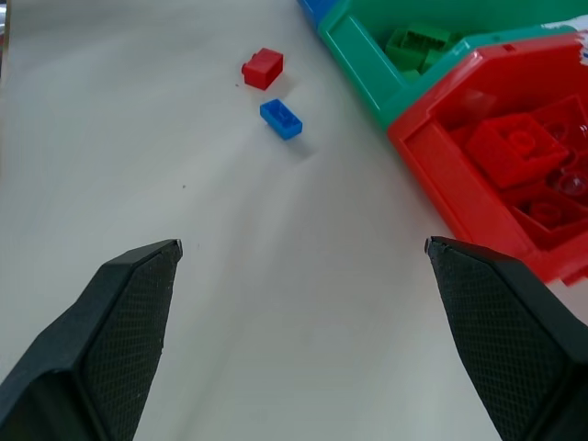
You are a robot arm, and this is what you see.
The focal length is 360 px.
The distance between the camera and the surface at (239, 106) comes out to twenty-seven centimetres.
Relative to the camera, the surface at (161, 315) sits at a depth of nine centimetres.
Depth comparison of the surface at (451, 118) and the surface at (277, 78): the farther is the surface at (277, 78).
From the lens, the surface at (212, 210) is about twenty-three centimetres away.
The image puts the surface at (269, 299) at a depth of twenty centimetres.
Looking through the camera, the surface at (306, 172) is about twenty-five centimetres away.
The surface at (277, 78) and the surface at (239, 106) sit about four centimetres from each other.
